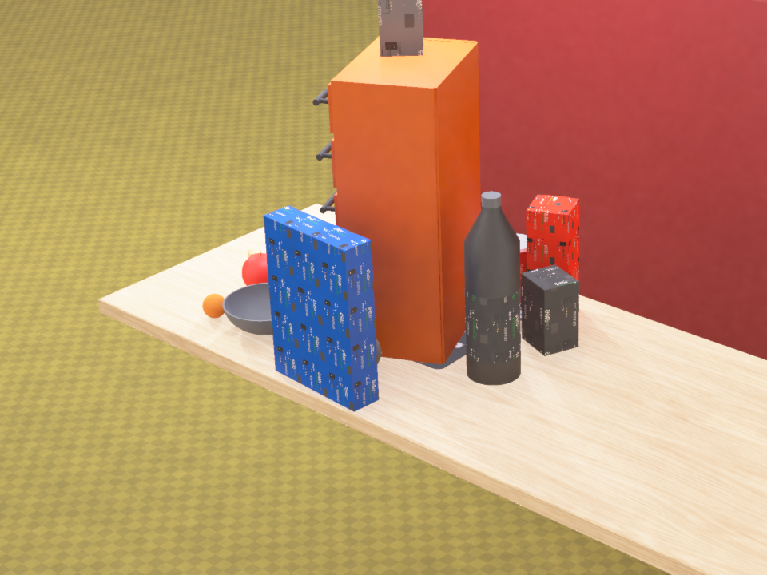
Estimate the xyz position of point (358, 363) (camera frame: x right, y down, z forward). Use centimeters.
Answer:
(-3.9, 11.8, 262.7)

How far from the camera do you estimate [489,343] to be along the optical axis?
268.1 centimetres

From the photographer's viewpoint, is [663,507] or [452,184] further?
[452,184]

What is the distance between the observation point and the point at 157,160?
5483 millimetres

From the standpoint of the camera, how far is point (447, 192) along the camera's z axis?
2.69m

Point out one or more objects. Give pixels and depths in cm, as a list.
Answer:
- box (322,307): 262.5 cm
- bottle (492,296): 264.3 cm

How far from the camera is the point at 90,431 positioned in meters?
3.95

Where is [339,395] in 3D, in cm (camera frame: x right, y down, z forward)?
(-6.8, 17.0, 266.9)

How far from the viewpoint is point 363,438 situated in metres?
3.88

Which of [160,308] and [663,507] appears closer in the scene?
[663,507]

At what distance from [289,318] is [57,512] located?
1.18 metres

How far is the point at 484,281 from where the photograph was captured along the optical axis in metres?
2.63

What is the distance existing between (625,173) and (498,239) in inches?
28.25

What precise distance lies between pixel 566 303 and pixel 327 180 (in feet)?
8.42

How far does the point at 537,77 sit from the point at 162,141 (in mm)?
2528

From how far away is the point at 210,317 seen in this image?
2.96 metres

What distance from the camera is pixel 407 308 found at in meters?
2.75
